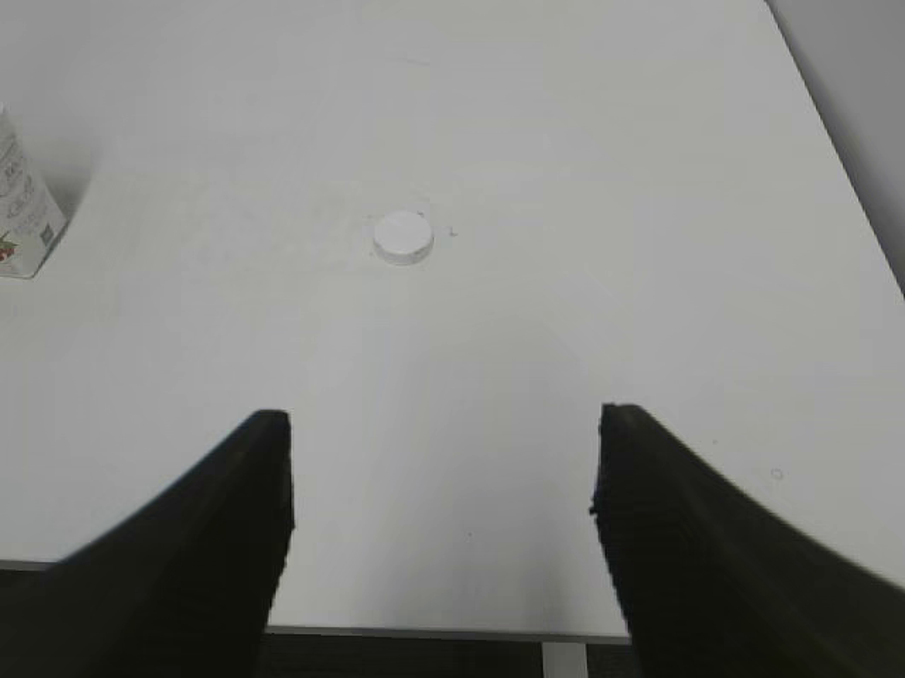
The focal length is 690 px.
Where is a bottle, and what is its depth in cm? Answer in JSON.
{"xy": [24, 205], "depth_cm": 40.6}
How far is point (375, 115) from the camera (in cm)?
53.7
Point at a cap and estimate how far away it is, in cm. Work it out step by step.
Pixel: (405, 235)
Opposite edges: (372, 237), (433, 237)
Apparent size = 433 - 372 = 61 px
True size: about 4.0 cm
Distance = focal length * true size / apparent size = 690 * 4.0 / 61 = 45.2 cm
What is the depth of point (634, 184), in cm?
50.2
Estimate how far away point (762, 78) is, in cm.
58.7
